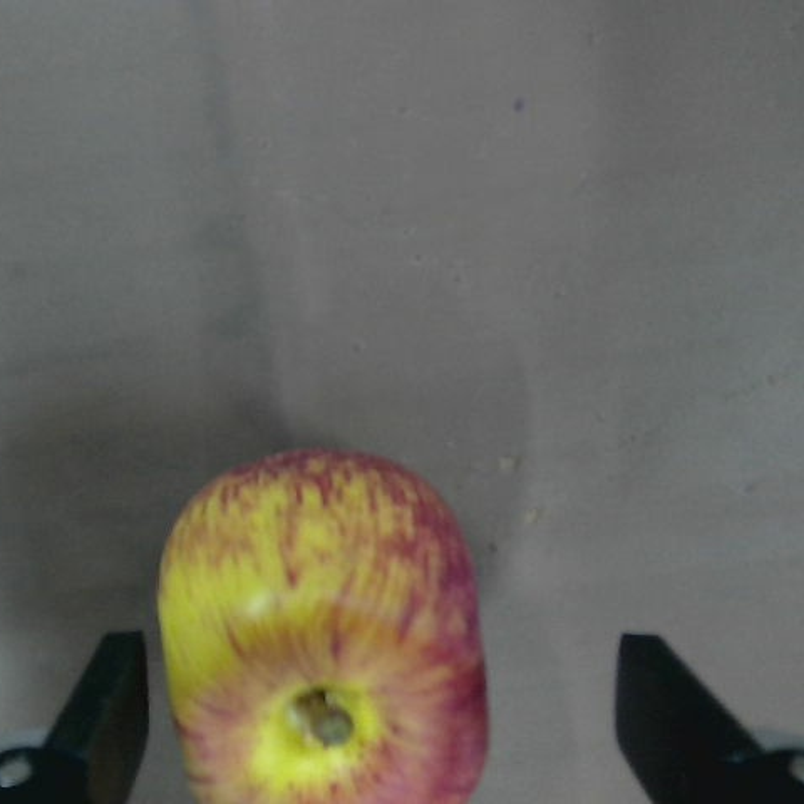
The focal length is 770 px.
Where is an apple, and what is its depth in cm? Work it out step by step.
Location: (320, 610)
Edges: (161, 627), (478, 627)
Size in the image = 478 - 161 = 317 px
Physical size ~ 6.0 cm
Distance from the camera = focal length * physical size / size in the image = 770 * 6.0 / 317 = 14.6 cm
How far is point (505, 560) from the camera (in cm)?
20.0
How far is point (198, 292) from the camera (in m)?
0.188
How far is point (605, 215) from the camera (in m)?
0.183
